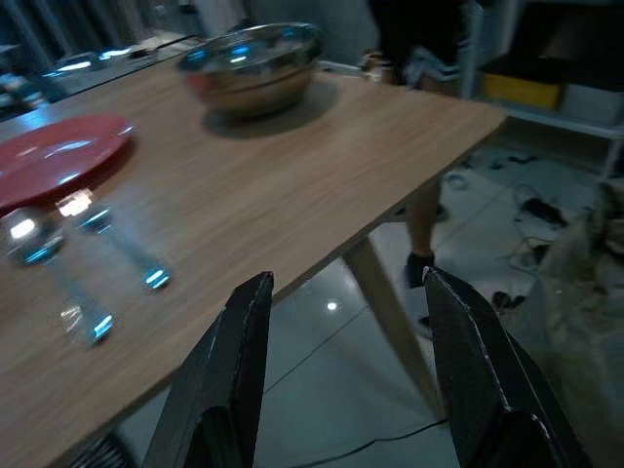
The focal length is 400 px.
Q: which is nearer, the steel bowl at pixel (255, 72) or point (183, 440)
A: point (183, 440)
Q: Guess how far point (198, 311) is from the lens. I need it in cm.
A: ~27.7 centimeters
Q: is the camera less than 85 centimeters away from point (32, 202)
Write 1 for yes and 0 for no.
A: 1
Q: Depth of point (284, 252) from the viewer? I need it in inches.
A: ~12.2 inches
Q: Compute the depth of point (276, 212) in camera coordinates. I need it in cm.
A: ~35.1 centimeters
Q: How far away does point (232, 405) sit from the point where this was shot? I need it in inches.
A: ~2.6 inches
